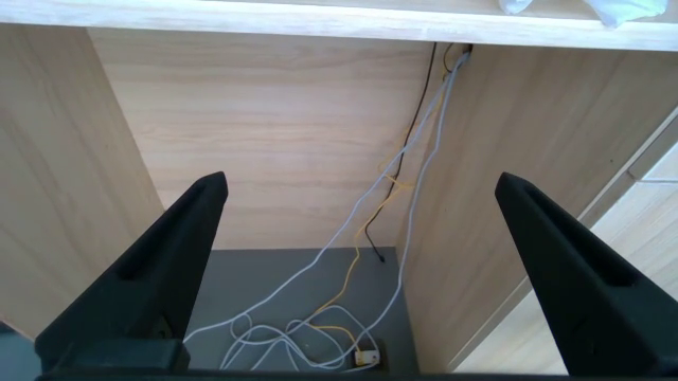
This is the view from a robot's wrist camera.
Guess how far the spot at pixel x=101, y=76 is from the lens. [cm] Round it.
69 cm
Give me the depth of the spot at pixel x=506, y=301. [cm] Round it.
57 cm
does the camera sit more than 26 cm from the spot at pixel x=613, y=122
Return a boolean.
true
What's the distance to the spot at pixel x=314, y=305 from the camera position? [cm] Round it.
106 cm
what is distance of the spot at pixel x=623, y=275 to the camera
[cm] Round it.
9 cm
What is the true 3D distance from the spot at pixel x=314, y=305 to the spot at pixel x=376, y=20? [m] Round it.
0.93 m
